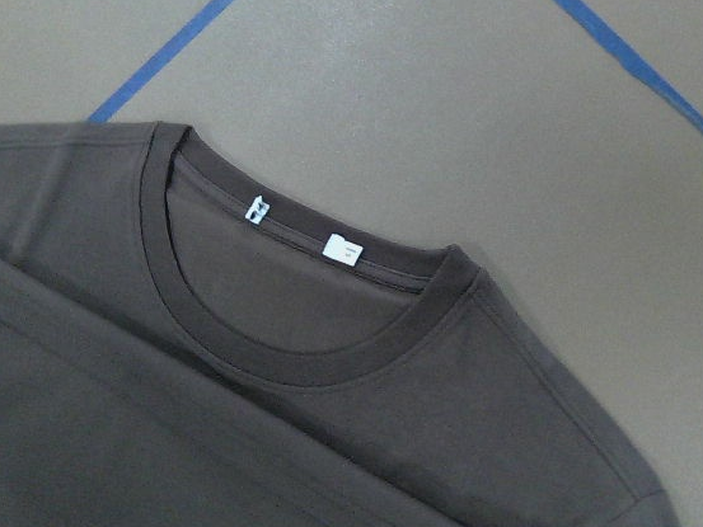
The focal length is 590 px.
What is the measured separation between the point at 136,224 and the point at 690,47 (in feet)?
1.025

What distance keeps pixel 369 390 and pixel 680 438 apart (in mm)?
154

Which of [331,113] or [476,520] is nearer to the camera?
[476,520]

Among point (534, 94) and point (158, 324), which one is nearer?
point (534, 94)

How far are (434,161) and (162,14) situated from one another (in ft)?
0.614

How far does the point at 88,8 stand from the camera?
1.190 ft

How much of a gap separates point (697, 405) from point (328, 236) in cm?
20.2

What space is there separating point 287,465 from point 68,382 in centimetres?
13.7

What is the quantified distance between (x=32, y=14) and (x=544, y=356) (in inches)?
14.45

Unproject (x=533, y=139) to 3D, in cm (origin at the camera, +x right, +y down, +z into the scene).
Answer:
(9.5, -6.5, 30.8)

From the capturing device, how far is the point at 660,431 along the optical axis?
284mm

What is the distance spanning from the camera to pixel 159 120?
1.136 feet

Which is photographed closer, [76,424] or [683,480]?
[683,480]

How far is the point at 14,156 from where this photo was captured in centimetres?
36.0

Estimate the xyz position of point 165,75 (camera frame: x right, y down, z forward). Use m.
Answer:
(-0.109, -0.111, 0.349)

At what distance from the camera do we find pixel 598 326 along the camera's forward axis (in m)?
0.294

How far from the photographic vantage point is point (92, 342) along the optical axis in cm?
33.6

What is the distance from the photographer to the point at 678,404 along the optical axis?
0.930ft

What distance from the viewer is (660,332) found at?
11.35 inches

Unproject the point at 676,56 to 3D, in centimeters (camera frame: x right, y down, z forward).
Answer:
(16.6, -10.6, 30.0)

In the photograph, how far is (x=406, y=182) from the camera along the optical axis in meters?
0.318
